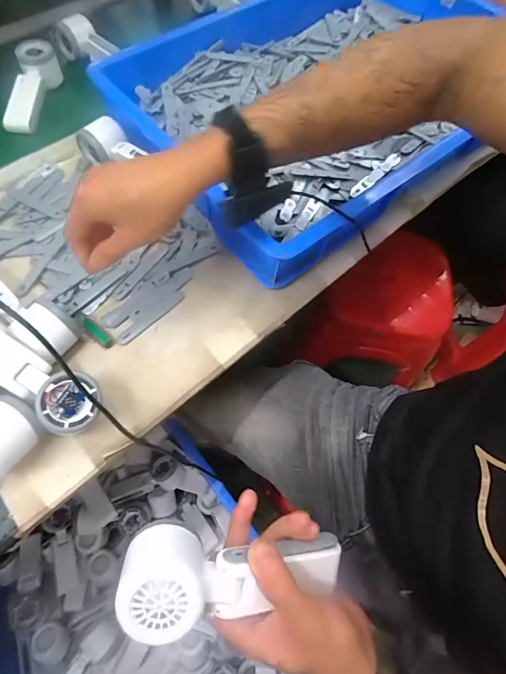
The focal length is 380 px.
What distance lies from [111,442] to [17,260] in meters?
0.265

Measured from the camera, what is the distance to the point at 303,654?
265mm

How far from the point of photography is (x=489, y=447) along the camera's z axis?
29.6cm

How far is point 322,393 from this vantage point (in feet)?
1.918

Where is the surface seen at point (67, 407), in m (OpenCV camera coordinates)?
(-0.173, 0.065, 0.351)

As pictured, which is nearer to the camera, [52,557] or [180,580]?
[180,580]

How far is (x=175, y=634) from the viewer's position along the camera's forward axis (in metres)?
0.250

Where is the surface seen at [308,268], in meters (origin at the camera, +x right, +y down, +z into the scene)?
(0.068, -0.088, 0.481)

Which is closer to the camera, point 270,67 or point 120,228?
point 120,228

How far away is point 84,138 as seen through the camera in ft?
1.661

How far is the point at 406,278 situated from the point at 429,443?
0.523m

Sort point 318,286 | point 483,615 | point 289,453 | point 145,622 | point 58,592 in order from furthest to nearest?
point 58,592
point 289,453
point 318,286
point 483,615
point 145,622

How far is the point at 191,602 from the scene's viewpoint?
0.840ft

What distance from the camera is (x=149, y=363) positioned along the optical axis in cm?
42.6

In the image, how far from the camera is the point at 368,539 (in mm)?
479

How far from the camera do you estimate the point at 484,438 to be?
0.300 m

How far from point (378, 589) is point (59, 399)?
0.418 meters

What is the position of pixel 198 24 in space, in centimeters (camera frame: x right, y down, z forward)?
(-8.2, -46.6, 54.9)

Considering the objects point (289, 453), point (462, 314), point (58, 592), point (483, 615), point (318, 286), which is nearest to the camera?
point (483, 615)

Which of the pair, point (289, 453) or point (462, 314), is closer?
point (289, 453)

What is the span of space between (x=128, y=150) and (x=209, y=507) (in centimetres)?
70.9

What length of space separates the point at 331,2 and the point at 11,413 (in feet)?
2.835

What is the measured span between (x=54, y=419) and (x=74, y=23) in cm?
66.2
